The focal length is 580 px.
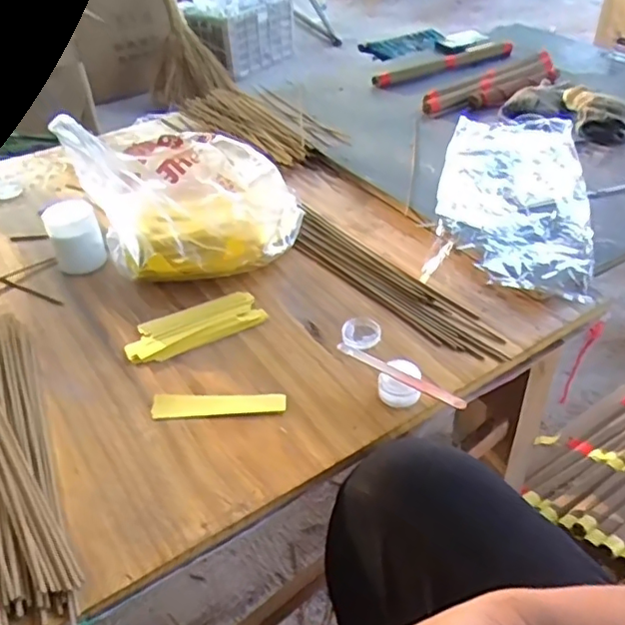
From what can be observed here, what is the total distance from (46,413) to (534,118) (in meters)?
0.738

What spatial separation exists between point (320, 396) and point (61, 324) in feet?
0.948

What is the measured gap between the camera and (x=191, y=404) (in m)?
0.512

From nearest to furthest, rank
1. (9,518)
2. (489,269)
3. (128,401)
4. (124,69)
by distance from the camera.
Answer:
(9,518), (128,401), (489,269), (124,69)

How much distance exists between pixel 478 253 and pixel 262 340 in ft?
0.834

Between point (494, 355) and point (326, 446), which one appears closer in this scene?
point (326, 446)

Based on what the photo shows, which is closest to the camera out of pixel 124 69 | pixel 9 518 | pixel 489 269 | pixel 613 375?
pixel 9 518

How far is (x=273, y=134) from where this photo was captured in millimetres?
906

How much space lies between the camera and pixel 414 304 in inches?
23.59

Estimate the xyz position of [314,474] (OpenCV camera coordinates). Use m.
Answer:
(0.002, 0.127, 0.458)

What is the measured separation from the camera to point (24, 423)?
1.622ft

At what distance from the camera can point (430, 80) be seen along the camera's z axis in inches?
40.78

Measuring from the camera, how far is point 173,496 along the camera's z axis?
0.444m

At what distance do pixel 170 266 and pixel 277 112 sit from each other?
0.465m

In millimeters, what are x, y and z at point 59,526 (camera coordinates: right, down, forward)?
(-181, 153, 418)

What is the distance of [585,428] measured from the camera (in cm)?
93.9

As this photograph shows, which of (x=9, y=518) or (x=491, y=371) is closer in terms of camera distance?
(x=9, y=518)

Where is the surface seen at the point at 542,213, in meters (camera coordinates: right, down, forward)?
(0.261, -0.113, 0.663)

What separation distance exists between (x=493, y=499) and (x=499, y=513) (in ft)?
0.035

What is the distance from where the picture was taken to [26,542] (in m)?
0.409

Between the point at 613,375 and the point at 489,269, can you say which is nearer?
the point at 489,269

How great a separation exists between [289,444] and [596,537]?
18.49 inches

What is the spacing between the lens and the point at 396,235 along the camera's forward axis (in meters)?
0.704
